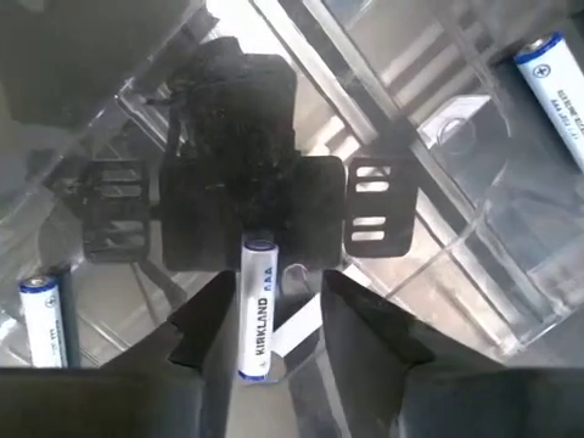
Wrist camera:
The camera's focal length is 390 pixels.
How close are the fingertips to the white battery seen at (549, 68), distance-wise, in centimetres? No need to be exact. Approx. 9 centimeters.
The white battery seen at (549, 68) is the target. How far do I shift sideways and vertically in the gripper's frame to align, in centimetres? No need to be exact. 7 centimeters to the right; 6 centimeters up.
